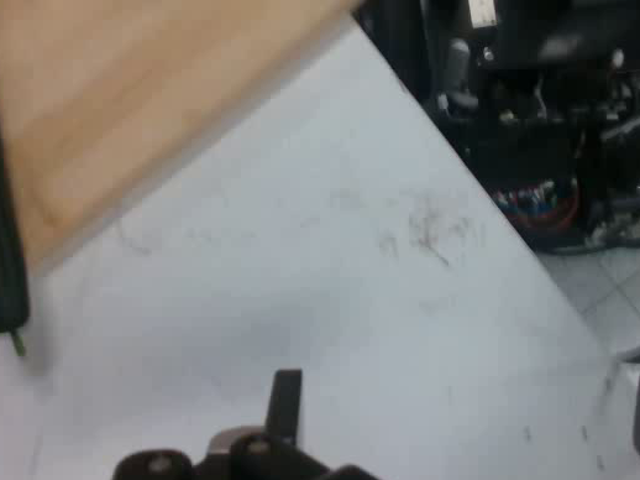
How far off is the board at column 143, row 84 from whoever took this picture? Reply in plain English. The z-distance from the camera to the board at column 143, row 84 is 35.5 centimeters.
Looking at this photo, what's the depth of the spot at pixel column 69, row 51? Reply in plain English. The z-distance from the camera to the spot at pixel column 69, row 51 is 35.7 centimeters.
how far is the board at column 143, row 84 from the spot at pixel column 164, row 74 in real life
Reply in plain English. Between the spot at pixel column 164, row 74 and the board at column 143, row 84, the distance is 1.1 centimeters.
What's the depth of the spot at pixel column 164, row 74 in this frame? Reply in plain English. The depth of the spot at pixel column 164, row 74 is 35.5 centimeters.
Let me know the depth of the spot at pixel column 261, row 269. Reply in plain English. The depth of the spot at pixel column 261, row 269 is 35.0 centimeters.
